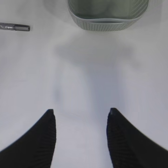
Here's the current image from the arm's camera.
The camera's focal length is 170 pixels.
> What move in the gripper's own frame would carry the fingertips to the silver glue pen at <1, 26>?
Options: right by 175 mm, up by 16 mm, forward by 313 mm | left by 175 mm, up by 16 mm, forward by 313 mm
left by 175 mm, up by 16 mm, forward by 313 mm
